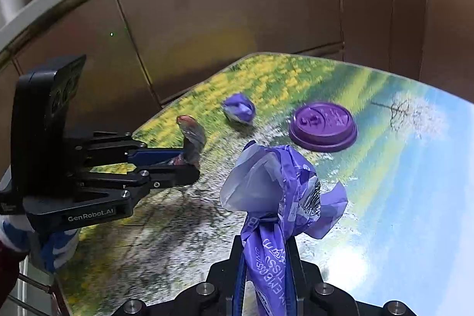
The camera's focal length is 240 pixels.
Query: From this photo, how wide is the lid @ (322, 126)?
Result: It measures about 0.081 meters.
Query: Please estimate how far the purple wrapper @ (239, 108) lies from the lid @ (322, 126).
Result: It's about 0.107 meters.
